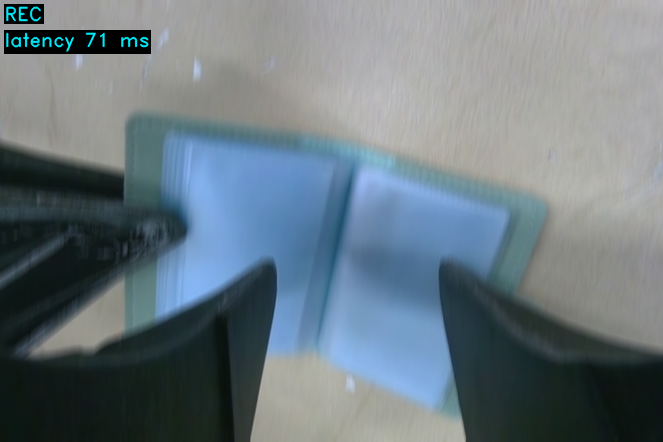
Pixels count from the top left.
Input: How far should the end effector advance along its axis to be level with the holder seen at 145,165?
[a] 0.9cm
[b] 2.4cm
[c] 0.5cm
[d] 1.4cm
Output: [b]
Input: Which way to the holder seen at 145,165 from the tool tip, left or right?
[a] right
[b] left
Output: [b]
